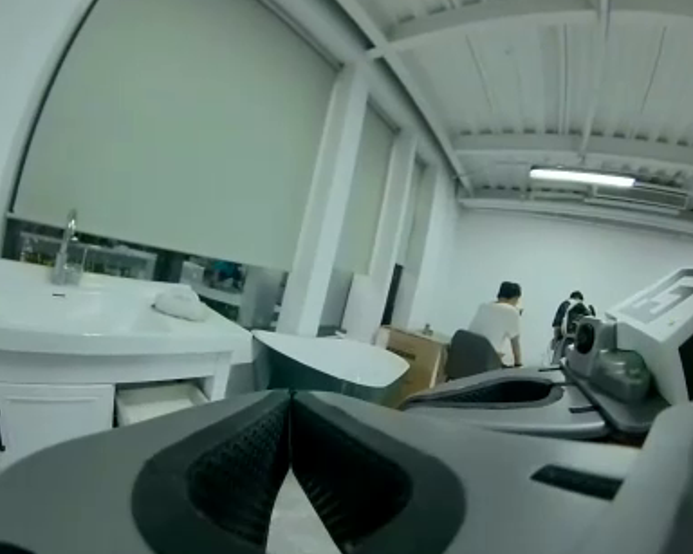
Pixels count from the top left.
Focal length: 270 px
Farther one, the sink seen at (x=49, y=298) or point (x=273, y=325)? -> point (x=273, y=325)
Estimate the camera's range to the drawer seen at (x=161, y=401). In millimeters, please. -> about 604mm
Estimate depth: point (x=208, y=231). In millimeters, please. -> about 1196mm
the depth at point (x=461, y=244)? In millimeters, please. -> about 4233mm
distance camera point (x=491, y=49)
In millimeters, please. -> about 1623mm
